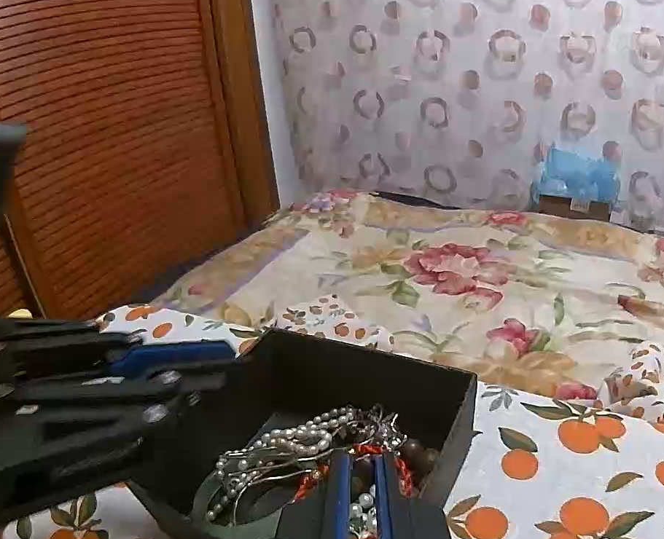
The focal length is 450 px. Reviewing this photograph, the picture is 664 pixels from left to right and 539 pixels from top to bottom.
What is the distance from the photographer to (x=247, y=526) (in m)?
0.18

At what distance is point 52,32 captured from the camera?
0.75 metres

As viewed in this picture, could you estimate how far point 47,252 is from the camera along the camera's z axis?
83.3 centimetres

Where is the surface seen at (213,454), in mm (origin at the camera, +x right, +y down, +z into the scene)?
(-68, 101, 230)

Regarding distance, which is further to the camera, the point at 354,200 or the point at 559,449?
the point at 354,200

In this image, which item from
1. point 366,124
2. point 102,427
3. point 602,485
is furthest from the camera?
point 366,124

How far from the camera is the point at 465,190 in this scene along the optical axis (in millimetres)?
2034

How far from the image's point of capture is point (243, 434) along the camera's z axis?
0.25 metres

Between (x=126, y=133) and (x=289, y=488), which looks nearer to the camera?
(x=289, y=488)

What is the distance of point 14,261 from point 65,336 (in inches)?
33.10

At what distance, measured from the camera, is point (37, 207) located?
2.636 feet

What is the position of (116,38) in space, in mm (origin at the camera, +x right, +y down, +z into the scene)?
(-525, -590, 909)

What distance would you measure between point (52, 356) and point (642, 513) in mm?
290

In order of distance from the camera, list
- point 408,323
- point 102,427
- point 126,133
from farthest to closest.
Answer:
point 126,133
point 408,323
point 102,427

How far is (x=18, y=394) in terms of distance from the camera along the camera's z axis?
111mm

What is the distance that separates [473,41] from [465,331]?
1.49m

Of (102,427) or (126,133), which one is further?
(126,133)

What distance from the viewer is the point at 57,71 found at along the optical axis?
78.9 centimetres

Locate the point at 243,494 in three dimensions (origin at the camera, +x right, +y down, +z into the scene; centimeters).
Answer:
(-4.9, 11.6, 21.2)

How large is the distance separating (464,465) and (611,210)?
70.31 inches

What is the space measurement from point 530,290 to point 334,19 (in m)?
1.66

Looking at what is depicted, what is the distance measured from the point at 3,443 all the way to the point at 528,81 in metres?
2.04

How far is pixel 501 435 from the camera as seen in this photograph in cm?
23.4
